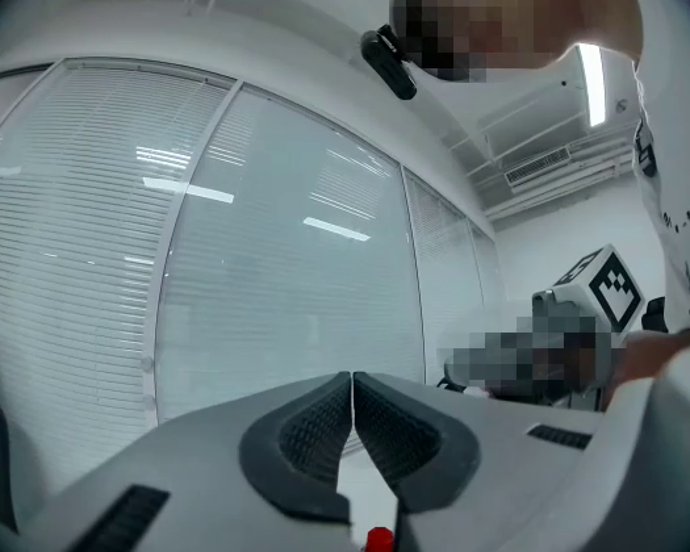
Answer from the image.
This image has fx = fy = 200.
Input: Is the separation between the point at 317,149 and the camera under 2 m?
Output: Yes
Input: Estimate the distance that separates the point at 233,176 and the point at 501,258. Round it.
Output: 3.14 m
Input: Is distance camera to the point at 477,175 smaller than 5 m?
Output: Yes
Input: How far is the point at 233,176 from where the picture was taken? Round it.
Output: 0.59 m
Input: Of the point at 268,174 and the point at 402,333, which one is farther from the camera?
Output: The point at 402,333
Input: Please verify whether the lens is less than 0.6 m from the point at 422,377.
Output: No
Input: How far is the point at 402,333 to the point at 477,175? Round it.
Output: 2.82 m
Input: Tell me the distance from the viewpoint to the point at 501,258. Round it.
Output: 2.36 m
